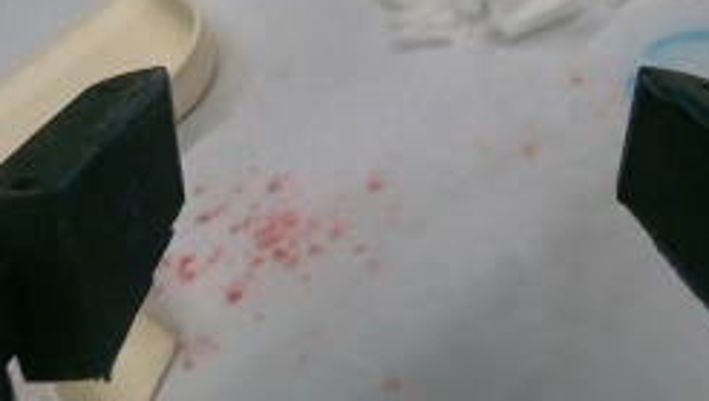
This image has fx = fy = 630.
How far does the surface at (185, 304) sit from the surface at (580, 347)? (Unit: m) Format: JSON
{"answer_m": 0.106}
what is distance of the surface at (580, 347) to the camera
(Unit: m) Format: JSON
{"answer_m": 0.145}
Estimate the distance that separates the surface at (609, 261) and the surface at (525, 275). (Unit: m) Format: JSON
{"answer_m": 0.021}
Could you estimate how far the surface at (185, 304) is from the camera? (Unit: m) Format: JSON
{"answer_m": 0.182}
